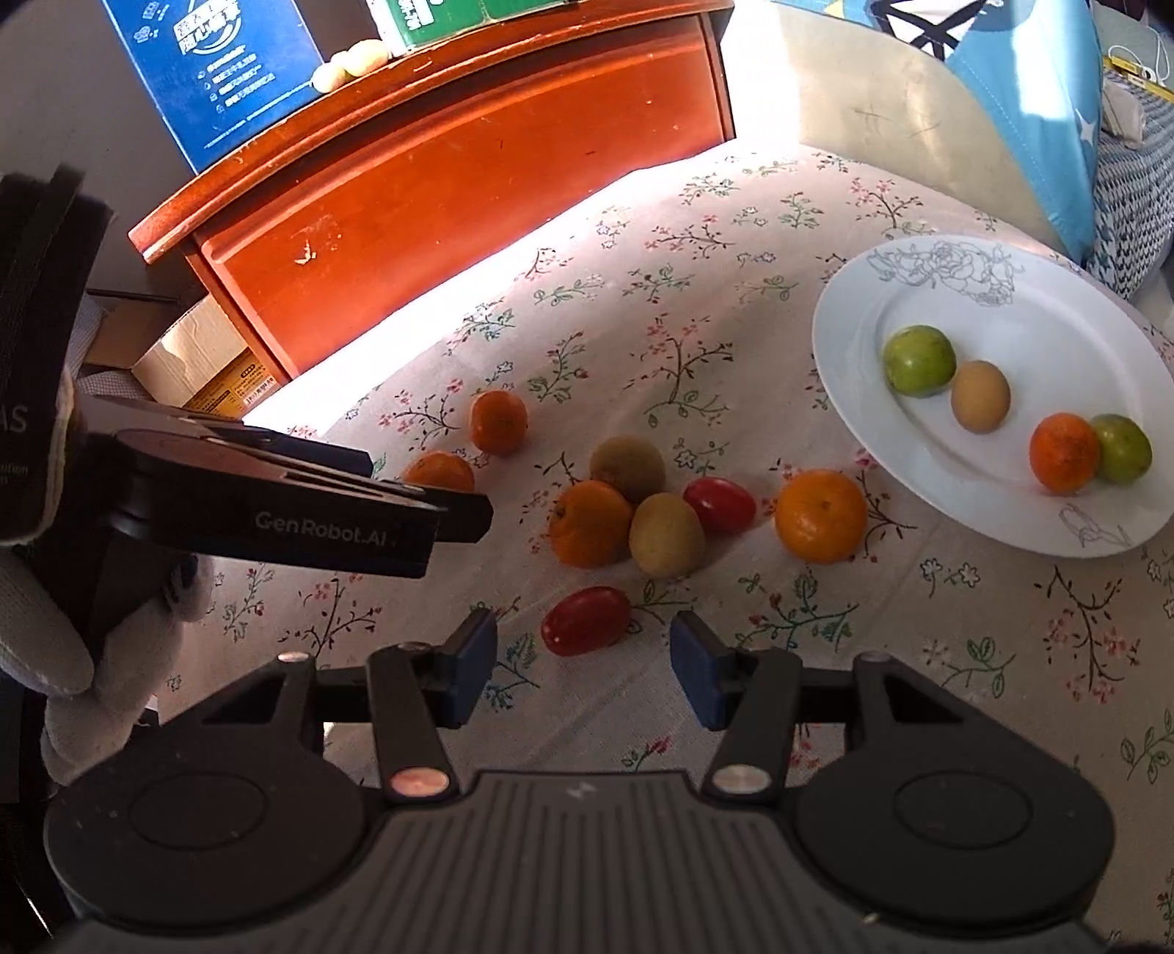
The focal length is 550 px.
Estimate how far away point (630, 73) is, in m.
0.338
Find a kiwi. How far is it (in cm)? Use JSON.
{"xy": [629, 465], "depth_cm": 20.6}
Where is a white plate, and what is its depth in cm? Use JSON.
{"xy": [890, 279], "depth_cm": 23.6}
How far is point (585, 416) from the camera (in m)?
0.257
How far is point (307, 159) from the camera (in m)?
0.280
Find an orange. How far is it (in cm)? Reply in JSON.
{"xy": [821, 511], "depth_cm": 16.7}
